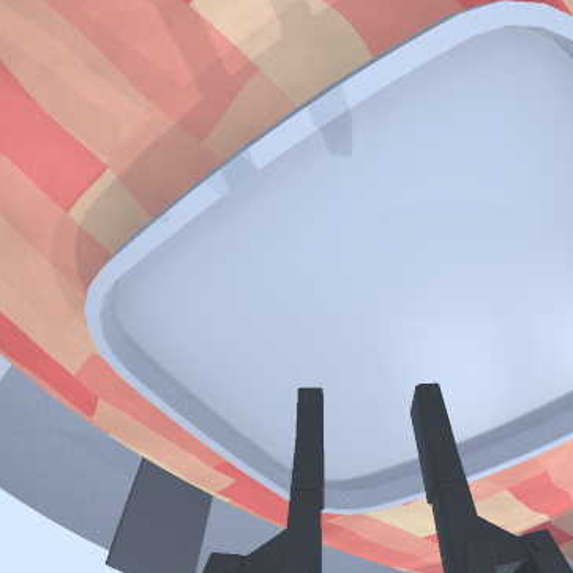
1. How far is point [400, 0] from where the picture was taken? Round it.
0.11 metres
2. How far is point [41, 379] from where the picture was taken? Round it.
0.24 metres
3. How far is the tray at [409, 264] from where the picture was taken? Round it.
0.16 metres
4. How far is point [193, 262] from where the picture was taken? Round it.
0.17 metres
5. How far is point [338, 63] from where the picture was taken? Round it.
0.12 metres
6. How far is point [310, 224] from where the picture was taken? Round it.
0.15 metres
